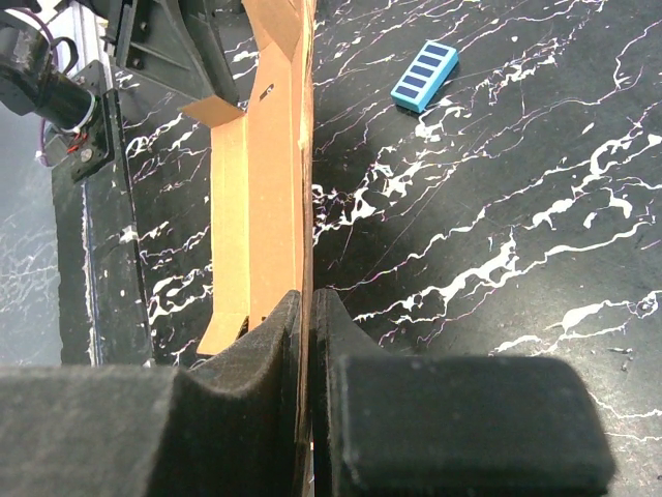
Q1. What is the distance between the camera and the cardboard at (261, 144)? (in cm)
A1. Its depth is about 31.7 centimeters.

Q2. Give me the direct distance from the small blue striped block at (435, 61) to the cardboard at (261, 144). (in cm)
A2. The distance is about 16.2 centimeters.

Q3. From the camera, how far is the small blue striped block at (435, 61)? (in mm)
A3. 337 millimeters from the camera.

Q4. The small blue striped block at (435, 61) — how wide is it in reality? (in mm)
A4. The small blue striped block at (435, 61): about 32 millimeters.

